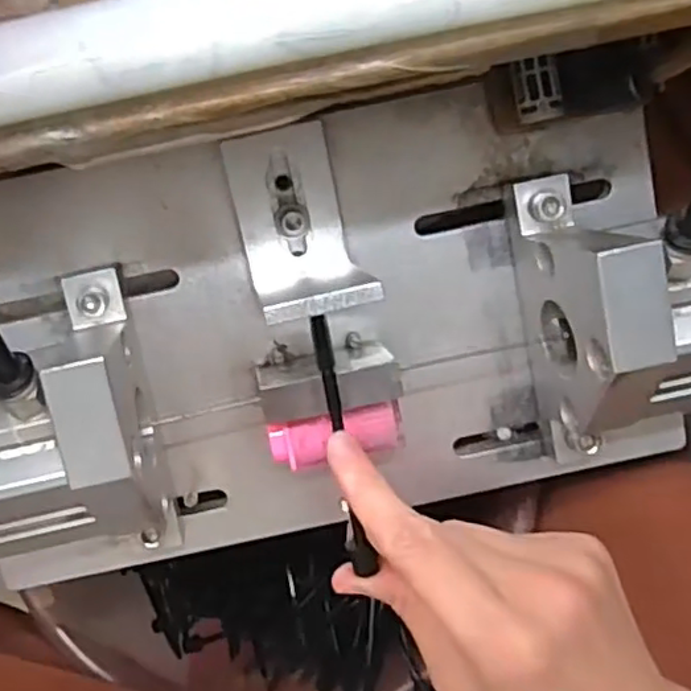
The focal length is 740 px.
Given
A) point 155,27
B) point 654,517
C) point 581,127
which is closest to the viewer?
point 155,27

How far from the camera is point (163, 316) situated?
277 millimetres

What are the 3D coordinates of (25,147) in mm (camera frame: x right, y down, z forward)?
(-86, -54, 186)

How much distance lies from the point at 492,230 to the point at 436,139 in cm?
4.1

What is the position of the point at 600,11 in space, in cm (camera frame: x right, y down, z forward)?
(6.5, -8.9, 19.6)

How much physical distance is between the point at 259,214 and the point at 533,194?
0.326 ft

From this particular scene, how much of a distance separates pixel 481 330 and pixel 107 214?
0.150 metres

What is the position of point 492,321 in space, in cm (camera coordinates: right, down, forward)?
(5.5, -1.2, 29.9)

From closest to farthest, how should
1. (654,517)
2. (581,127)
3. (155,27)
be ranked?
(155,27)
(581,127)
(654,517)

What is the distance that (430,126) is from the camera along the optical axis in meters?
0.278

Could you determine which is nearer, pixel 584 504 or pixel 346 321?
pixel 346 321

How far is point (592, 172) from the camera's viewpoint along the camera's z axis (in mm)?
293

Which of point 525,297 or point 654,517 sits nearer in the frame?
point 525,297

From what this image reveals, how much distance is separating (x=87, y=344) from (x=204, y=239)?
5.7 centimetres

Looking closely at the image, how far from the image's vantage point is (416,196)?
0.925 ft

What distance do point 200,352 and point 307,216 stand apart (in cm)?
6.6

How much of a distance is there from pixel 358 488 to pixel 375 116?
133 mm

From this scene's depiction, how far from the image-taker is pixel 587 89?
0.265 metres

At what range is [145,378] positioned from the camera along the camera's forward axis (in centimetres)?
28.0

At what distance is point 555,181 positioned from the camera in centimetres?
27.8

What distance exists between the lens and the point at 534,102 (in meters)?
0.260

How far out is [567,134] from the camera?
28.5cm

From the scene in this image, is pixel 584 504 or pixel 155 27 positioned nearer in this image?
pixel 155 27
